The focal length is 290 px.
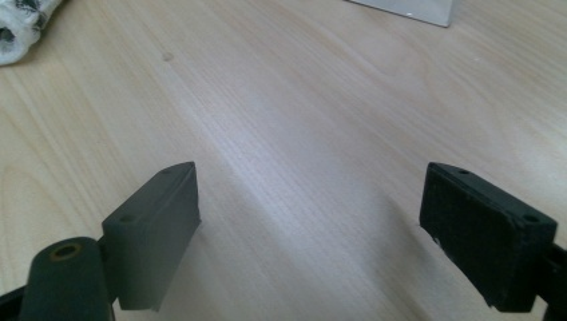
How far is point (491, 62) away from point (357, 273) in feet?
0.45

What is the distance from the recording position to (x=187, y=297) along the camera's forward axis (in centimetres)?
9.6

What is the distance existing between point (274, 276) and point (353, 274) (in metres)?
0.03

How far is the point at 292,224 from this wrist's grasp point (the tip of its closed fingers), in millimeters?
19

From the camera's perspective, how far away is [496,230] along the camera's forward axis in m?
0.06

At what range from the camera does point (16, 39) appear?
5.52 inches

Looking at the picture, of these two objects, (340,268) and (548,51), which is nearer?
(340,268)

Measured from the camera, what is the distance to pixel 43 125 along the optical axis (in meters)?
0.13

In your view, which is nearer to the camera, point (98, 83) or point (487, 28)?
point (98, 83)

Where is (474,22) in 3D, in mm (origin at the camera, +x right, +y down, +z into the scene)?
(112, -81, 169)

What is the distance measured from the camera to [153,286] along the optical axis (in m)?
0.06

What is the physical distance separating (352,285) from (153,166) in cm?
8.9

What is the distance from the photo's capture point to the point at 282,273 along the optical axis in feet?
0.33

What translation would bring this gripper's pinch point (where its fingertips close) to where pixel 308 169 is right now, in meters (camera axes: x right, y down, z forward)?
(0.002, -0.003, 0.008)

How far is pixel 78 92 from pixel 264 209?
0.10 meters

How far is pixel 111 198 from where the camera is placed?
11.1 centimetres

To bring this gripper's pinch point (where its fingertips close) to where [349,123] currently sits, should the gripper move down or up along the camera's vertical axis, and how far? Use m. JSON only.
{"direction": "up", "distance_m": 0.023}

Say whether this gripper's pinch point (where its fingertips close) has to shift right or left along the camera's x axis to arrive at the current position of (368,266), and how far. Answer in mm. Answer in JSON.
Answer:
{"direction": "right", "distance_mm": 22}

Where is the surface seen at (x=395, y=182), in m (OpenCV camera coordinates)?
(0.046, 0.009, 0.119)

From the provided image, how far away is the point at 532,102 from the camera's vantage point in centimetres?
14.2

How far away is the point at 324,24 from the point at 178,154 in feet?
0.36

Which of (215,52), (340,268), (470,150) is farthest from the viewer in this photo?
(215,52)

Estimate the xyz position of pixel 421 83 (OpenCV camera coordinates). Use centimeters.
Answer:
(7.0, -3.8, 14.5)

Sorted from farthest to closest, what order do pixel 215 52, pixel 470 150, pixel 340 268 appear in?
pixel 215 52 > pixel 470 150 > pixel 340 268

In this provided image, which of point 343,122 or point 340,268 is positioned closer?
point 340,268

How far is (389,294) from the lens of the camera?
99 millimetres

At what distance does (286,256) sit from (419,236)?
0.05m
